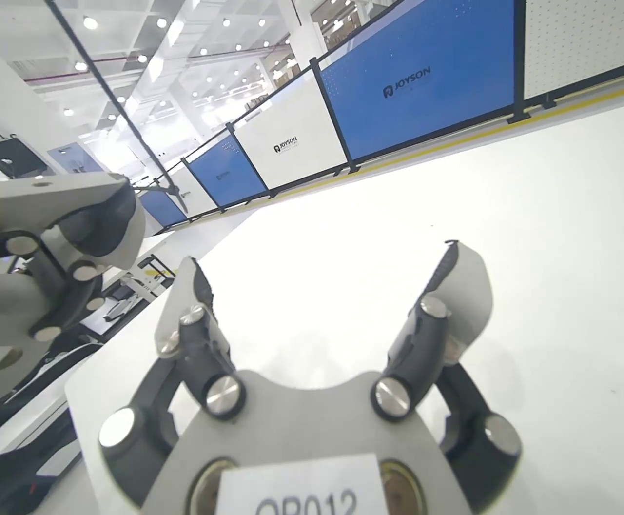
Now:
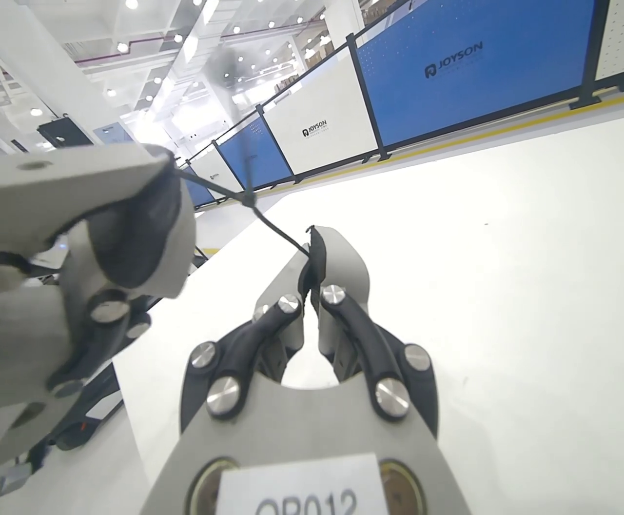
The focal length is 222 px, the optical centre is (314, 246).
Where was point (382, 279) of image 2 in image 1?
[344, 283]
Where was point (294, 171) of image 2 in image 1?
[268, 186]
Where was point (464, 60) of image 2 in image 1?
[416, 82]
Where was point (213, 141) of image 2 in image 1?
[183, 159]
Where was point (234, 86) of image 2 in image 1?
[203, 104]
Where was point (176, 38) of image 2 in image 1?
[140, 58]
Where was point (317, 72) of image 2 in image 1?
[285, 92]
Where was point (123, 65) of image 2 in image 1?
[81, 84]
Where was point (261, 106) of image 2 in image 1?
[231, 124]
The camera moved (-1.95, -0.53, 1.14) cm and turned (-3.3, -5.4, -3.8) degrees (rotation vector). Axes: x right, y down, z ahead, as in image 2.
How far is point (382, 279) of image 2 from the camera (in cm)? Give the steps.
Match in image 1: (344, 283)
Lens distortion: small
Without the rotation = (344, 283) rotated by (3.3, 5.4, 3.8) degrees = (363, 273)
Disparity in x = 363 - 382 = -19 px
Pixels from centre = 363 - 314 = 49 px
Depth = (focal length * move right - pixels from centre * move ahead) / disparity = (222 * (-1.95) - 49 * 1.14) / (-19) = (-432.9 - 55.86) / (-19) = -488.76 / (-19) = 25.7 cm
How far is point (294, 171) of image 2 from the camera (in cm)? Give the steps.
Match in image 1: (268, 186)
Lens distortion: small
Without the rotation = (268, 186) rotated by (3.3, 5.4, 3.8) degrees = (293, 171)
Disparity in x = 293 - 294 = -1 px, too small to triangulate
Depth by eye ~ 318.7 cm
